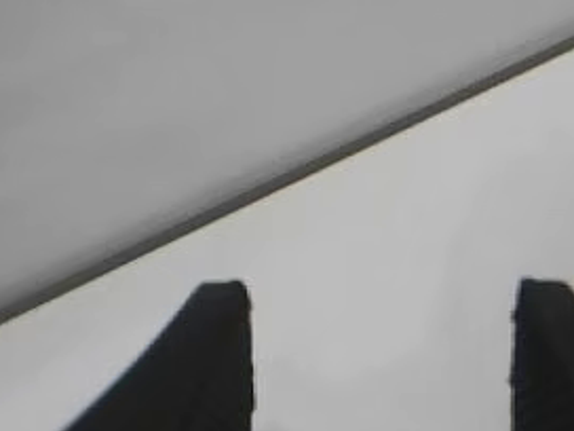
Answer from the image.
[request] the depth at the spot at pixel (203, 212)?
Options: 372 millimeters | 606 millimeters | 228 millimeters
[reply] 372 millimeters
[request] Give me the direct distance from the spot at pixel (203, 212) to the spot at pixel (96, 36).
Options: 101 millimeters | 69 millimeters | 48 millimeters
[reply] 101 millimeters
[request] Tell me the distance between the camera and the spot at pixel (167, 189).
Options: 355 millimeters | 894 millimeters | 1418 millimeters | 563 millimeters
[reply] 355 millimeters
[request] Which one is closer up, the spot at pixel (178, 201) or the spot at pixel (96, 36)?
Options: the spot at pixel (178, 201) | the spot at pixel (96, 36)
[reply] the spot at pixel (96, 36)
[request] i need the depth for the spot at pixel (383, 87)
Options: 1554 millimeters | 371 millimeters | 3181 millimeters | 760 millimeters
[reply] 371 millimeters
